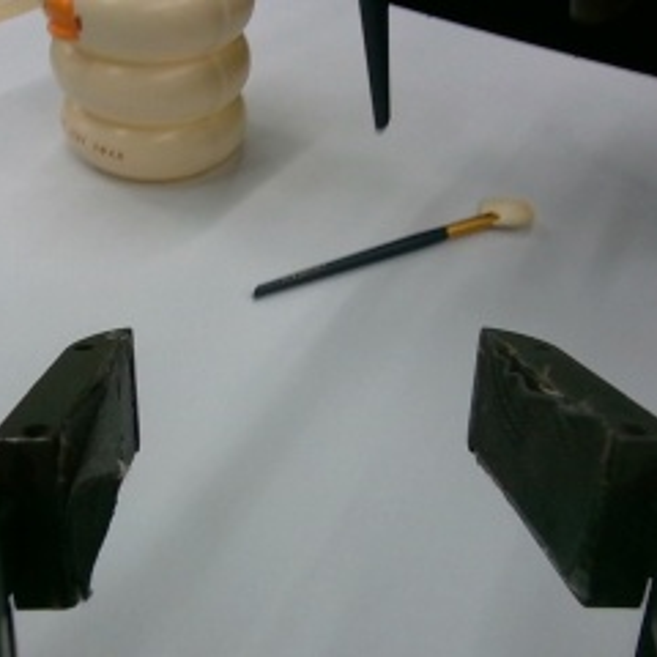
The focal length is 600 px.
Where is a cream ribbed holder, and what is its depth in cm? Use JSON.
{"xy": [149, 56], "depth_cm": 26.3}
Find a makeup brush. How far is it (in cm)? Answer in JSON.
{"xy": [505, 212], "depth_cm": 31.2}
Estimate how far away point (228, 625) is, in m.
0.176
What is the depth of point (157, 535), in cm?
19.3
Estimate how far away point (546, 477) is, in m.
0.082
